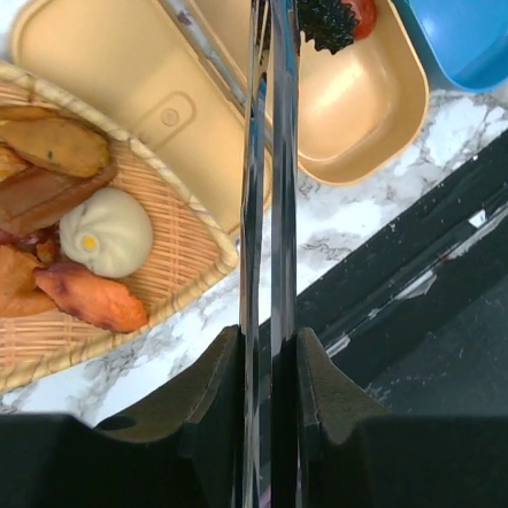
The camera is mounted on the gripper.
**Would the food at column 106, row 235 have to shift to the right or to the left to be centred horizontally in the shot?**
Right.

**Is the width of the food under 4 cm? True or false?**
False.

